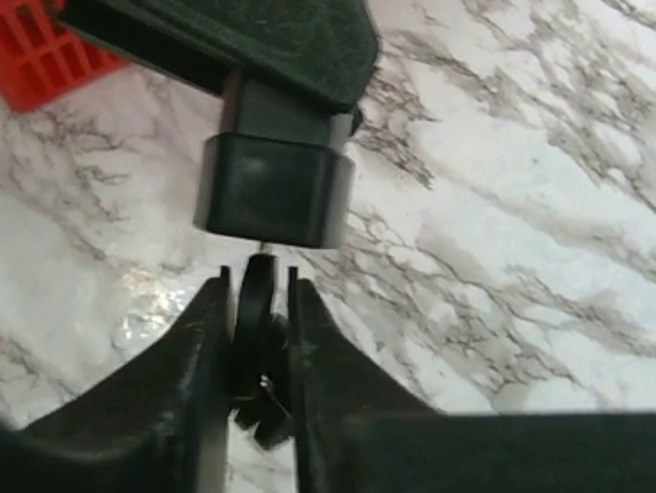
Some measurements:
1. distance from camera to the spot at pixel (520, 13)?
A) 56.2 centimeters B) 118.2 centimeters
A
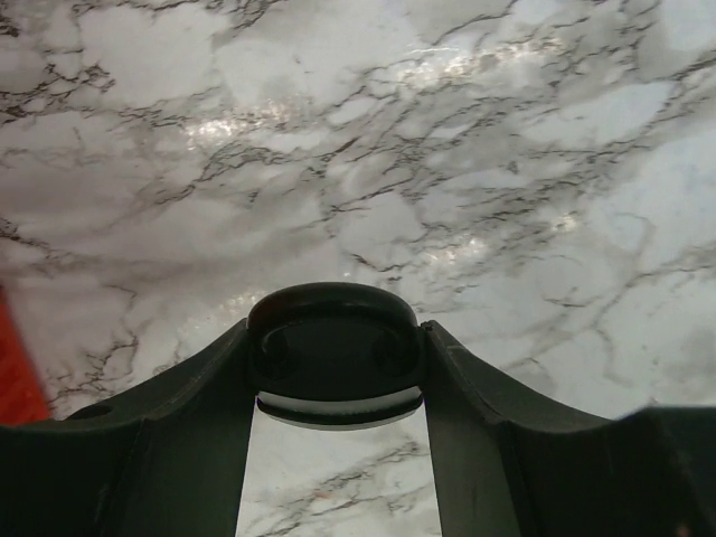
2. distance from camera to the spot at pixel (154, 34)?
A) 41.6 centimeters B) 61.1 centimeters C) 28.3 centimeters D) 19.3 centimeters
D
